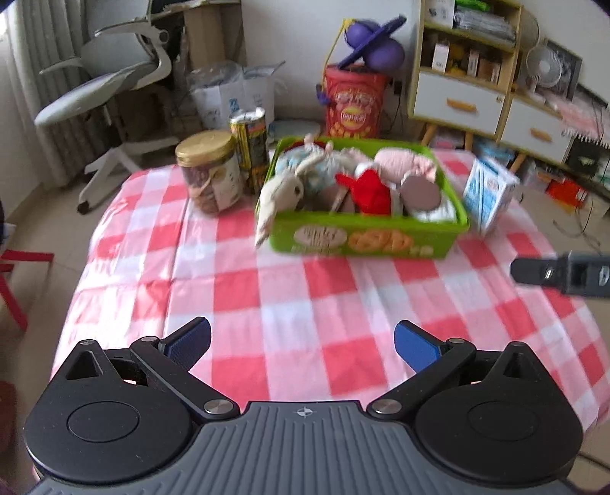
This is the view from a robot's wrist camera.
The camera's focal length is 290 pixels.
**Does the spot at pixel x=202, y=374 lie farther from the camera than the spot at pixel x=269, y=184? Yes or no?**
No

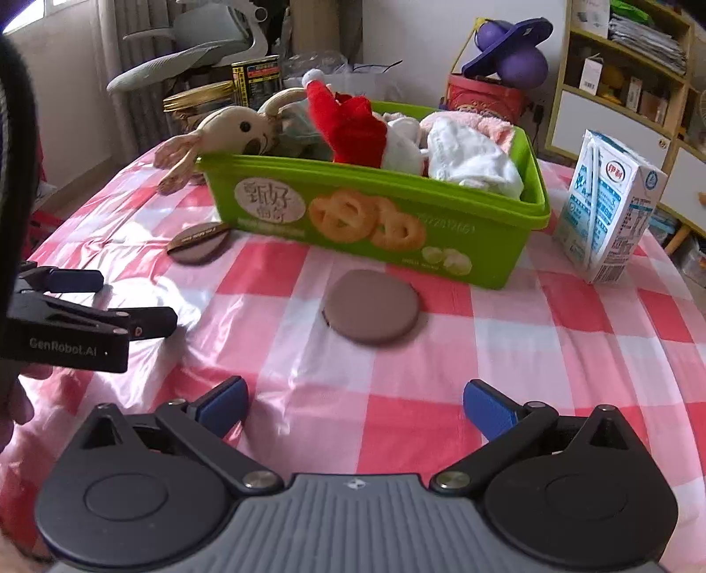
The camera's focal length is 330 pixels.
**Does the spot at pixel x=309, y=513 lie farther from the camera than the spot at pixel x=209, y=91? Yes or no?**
No

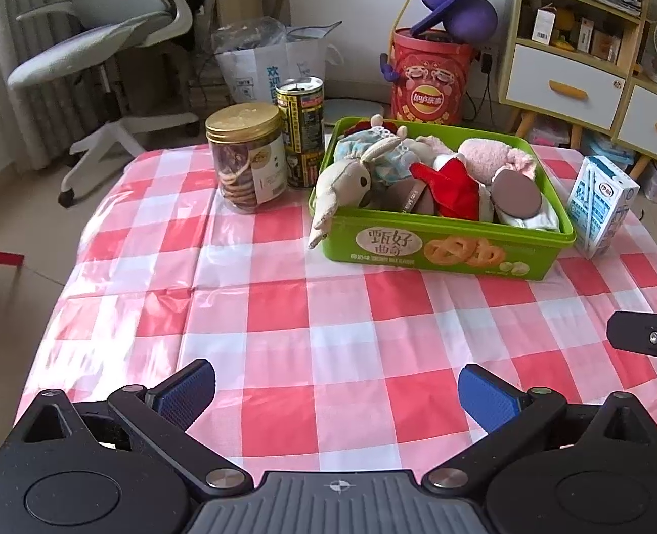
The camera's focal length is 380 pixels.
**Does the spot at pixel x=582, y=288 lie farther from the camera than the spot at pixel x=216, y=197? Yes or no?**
No

